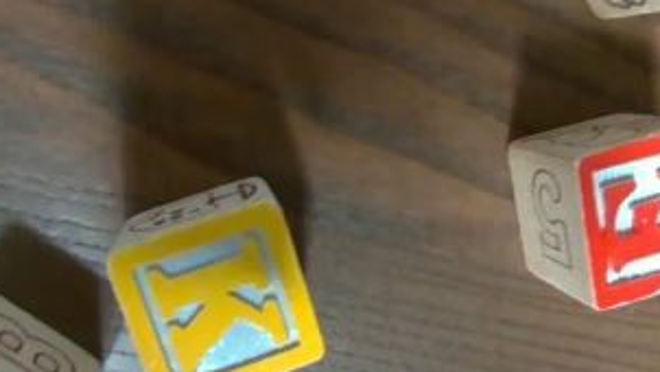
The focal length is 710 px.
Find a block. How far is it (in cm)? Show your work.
Position in the image: (204, 261)
Edge pixels: (127, 322), (299, 265)
Span in pixels = √((299 - 127)² + (322 - 265)²) = 181 px
Physical span ≈ 3.0 cm
Depth = focal length · physical span / span in pixels = 710 · 3.0 / 181 = 11.8 cm
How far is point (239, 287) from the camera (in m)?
0.12
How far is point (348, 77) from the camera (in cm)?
14.7
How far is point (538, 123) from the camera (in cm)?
15.5
